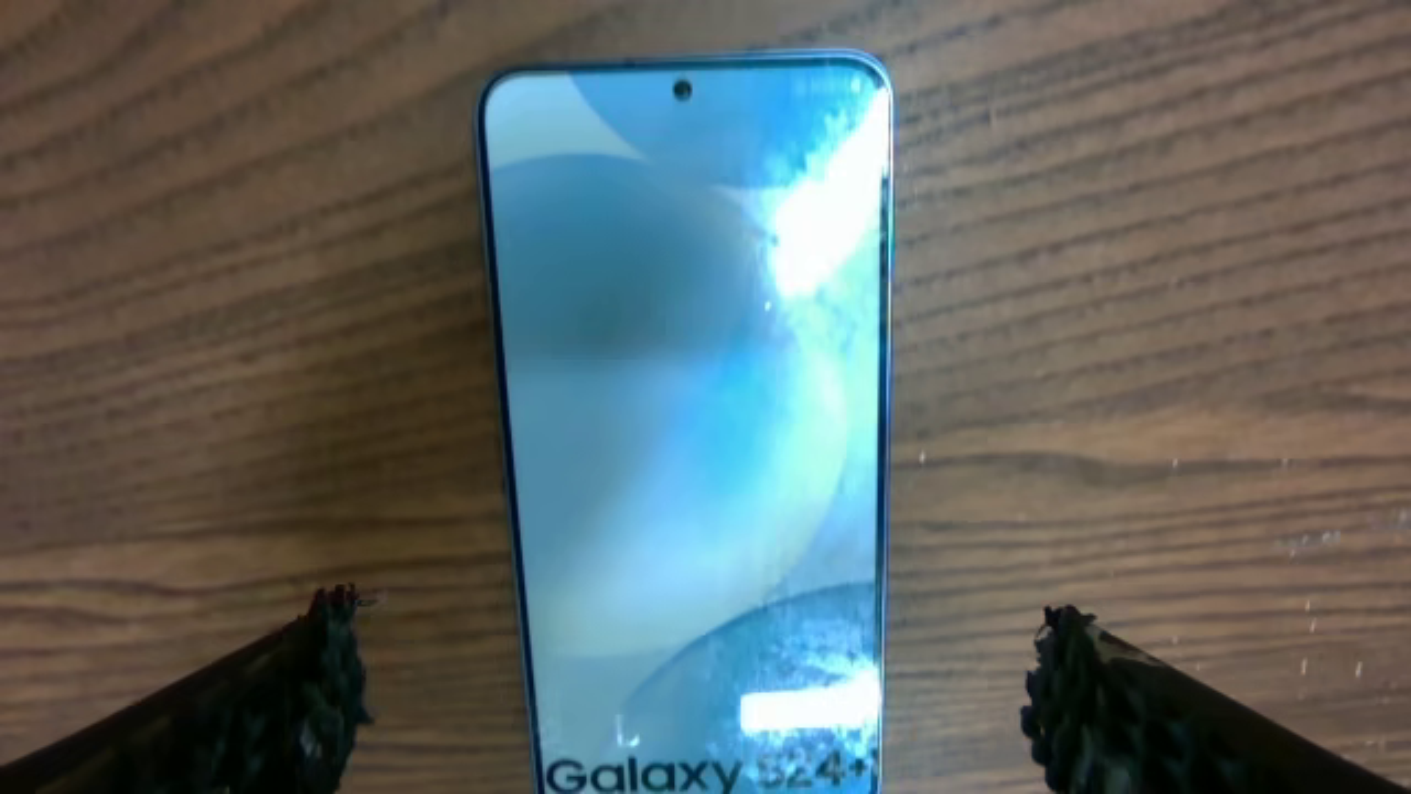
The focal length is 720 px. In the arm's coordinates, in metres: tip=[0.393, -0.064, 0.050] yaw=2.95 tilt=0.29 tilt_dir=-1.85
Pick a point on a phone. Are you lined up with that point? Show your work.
Phone: pixel (688, 175)
Going straight down, the gripper lands at: (696, 526)
Error right in the picture ≈ -0.002 m
Error up in the picture ≈ 0.068 m
Picture right, in the arm's axes = (cos(yaw), sin(yaw)) = (cos(2.95), sin(2.95)) = (-0.982, 0.190)
Picture up, in the arm's axes = (-sin(yaw), cos(yaw)) = (-0.190, -0.982)
Move = error right × picture right + error up × picture up = -0.002 × (-0.982, 0.190) + 0.068 × (-0.190, -0.982) = (-0.011, -0.067) m
New position = tip + move = (0.393, -0.064) + (-0.011, -0.067) = (0.382, -0.131) m
Length of the move = √((-0.011)² + (-0.067)²) = 0.068 m
Lined up (within 0.02 m)? 0.068 ≥ 0.02, so no
